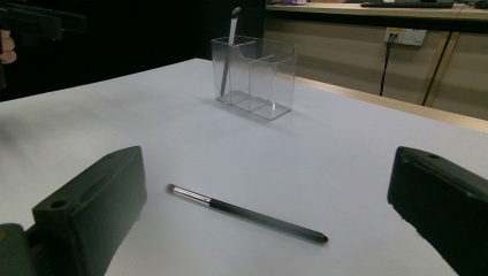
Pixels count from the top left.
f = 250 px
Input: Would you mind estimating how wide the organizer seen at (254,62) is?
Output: 12.9 centimeters
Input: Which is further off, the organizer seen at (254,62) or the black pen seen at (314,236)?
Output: the organizer
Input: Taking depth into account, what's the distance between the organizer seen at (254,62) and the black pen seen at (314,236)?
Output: 23.7 centimeters
